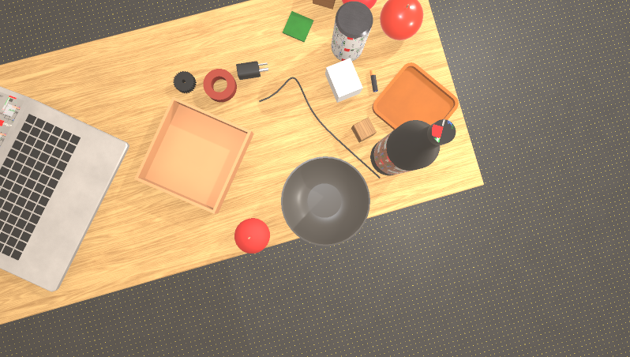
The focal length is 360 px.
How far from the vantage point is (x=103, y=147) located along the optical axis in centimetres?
72.2

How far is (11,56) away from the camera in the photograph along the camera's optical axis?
1.485m

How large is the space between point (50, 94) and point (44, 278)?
36.3 centimetres

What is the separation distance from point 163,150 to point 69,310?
1.130 meters

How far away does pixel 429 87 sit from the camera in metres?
0.750

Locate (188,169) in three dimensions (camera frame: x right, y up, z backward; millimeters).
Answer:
(-253, 18, -733)

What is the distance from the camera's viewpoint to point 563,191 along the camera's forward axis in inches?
59.28

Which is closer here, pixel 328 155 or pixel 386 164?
pixel 386 164

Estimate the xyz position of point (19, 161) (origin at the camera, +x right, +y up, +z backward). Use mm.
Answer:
(-576, 33, -717)

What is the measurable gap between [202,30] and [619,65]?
172.5cm

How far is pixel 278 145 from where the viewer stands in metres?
0.742

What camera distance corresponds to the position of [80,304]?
1446mm

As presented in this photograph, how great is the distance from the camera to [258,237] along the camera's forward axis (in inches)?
26.51

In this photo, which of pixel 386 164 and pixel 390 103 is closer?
pixel 386 164

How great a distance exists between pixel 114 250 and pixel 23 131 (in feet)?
0.965

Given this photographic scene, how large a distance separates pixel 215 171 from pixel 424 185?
425 millimetres

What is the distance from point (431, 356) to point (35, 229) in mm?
1403

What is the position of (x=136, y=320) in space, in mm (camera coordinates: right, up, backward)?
(-701, -559, -1448)

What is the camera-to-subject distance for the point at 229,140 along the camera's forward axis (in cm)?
73.7

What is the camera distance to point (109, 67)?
74.2 centimetres
